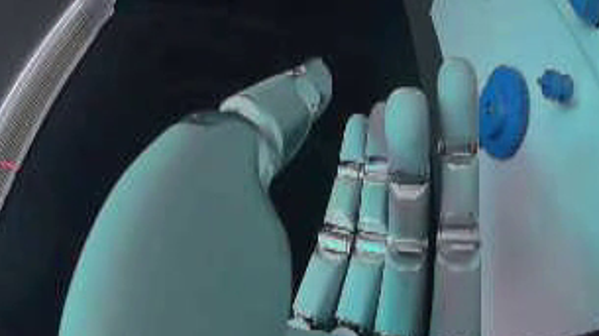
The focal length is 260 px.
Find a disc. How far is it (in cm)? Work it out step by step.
Pixel: (503, 109)
Opposite edges: (504, 65), (504, 160)
Span in pixels = 160 − 65 = 95 px
True span ≈ 6.0 cm
Depth = focal length × true span ÷ span in pixels = 260 × 6.0 ÷ 95 = 16.4 cm
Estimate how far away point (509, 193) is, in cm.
15.8
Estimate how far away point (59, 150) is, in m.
0.998
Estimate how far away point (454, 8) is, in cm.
25.9
